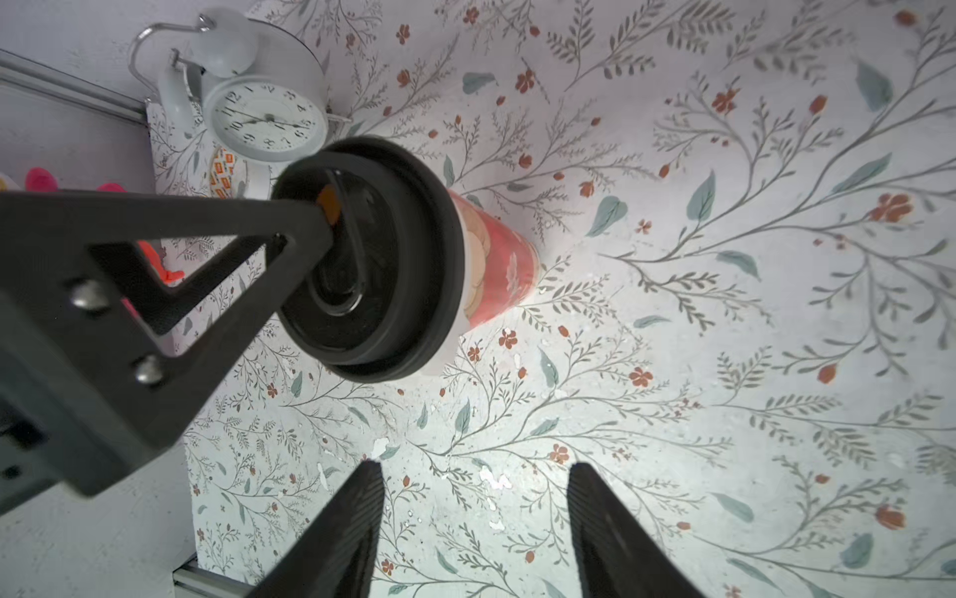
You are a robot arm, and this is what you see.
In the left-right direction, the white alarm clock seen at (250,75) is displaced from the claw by 18.4 centimeters left.
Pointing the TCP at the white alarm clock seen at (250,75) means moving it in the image up.
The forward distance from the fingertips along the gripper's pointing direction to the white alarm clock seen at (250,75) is 25.1 centimeters.
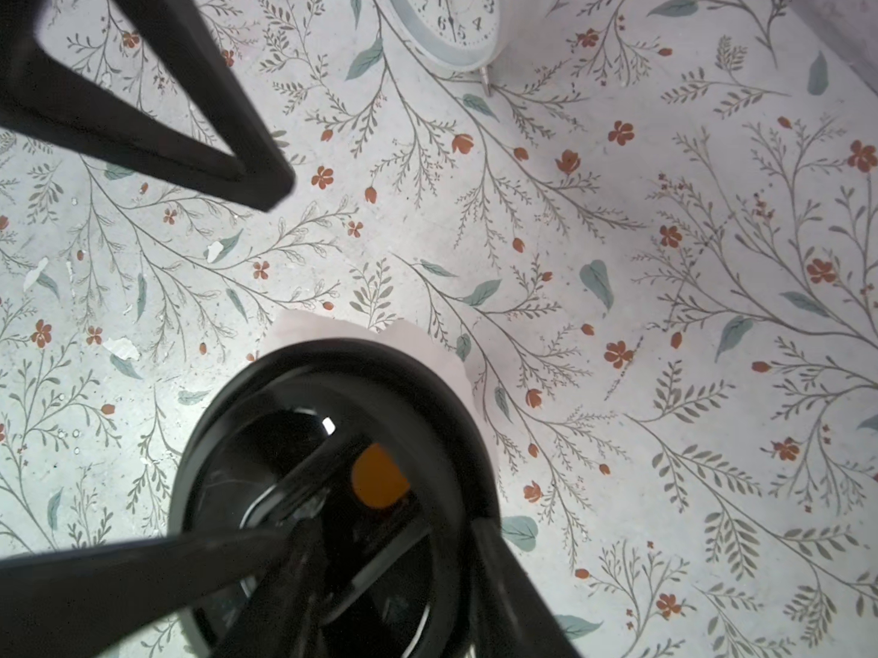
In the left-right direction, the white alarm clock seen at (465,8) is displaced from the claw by 4.1 centimeters right.
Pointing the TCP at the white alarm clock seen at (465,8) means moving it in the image up.
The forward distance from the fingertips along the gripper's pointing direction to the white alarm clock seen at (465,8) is 24.0 centimeters.
